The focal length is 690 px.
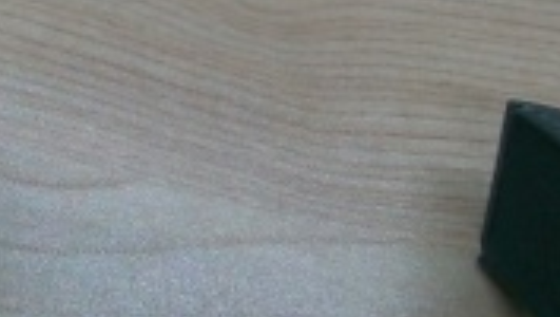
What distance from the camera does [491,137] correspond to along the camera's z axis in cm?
11.9

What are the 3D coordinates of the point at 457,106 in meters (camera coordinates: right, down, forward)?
(0.028, -0.009, 0.120)

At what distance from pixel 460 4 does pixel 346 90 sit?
0.028 metres

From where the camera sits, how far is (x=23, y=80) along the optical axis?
108mm

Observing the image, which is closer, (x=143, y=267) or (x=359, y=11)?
(x=143, y=267)

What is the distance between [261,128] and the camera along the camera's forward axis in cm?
11.2

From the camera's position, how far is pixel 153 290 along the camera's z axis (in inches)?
3.90

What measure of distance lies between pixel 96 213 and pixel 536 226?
58 millimetres

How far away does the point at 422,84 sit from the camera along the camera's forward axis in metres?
0.120

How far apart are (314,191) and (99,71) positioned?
40 mm

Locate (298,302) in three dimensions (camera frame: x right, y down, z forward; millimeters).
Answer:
(2, 20, 102)

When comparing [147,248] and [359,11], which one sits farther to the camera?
[359,11]

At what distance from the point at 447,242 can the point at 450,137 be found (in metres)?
0.017

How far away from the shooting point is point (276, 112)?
0.373 ft

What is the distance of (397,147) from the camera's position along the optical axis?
0.115m

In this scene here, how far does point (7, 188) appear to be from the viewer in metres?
0.100

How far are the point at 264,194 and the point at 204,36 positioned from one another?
30 millimetres

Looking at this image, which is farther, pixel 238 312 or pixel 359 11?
pixel 359 11

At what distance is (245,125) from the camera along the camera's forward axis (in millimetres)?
112

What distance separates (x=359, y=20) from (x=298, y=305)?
51 millimetres

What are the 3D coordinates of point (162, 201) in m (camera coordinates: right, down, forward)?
(-0.018, 0.007, 0.104)
